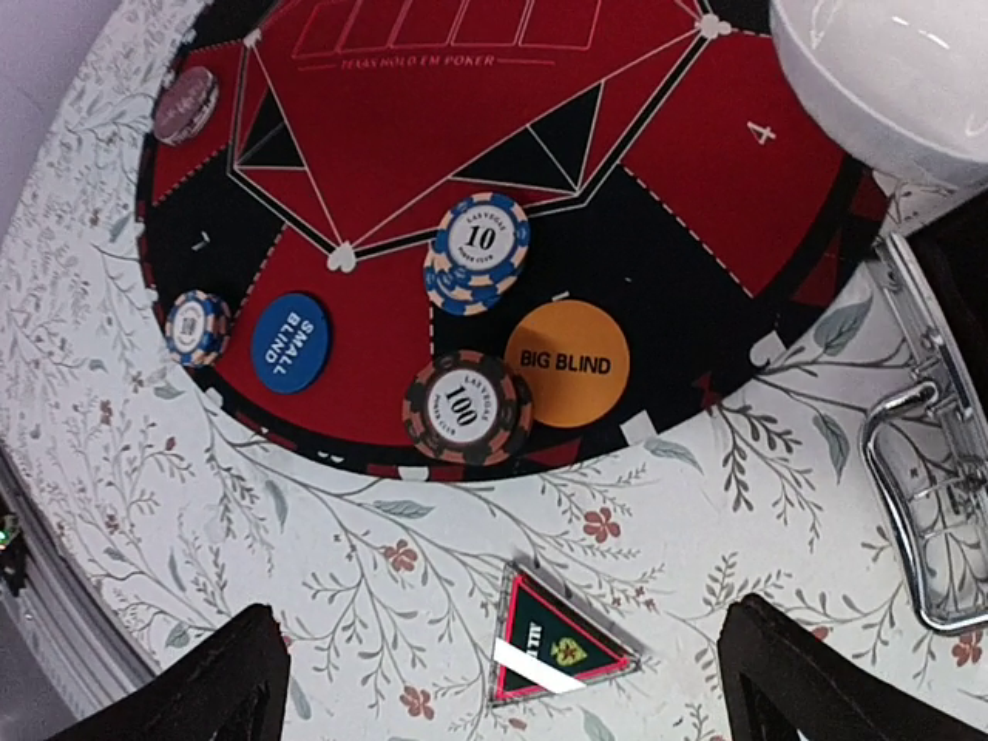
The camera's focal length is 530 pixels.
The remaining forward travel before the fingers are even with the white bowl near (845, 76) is 3.7 inches.
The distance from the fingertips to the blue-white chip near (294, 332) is 7.4 inches.
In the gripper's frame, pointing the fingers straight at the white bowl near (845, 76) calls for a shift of 4.5 inches right and 4.7 inches up.
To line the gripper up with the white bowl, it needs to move 4.5 inches right.
